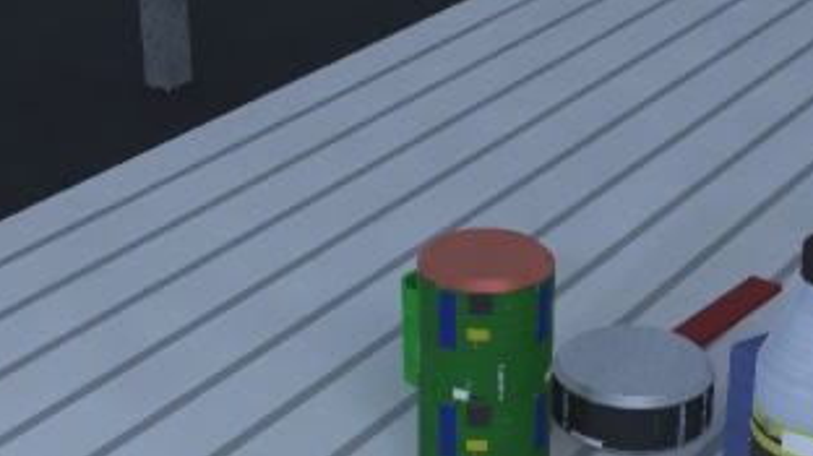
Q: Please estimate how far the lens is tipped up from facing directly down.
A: About 65 degrees.
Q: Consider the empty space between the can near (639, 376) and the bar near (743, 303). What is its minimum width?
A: About 0.045 m.
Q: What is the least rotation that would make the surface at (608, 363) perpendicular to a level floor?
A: About 90 degrees.
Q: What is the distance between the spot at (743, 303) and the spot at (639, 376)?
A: About 0.162 m.
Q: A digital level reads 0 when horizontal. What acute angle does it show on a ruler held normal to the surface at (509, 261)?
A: About 90 degrees.
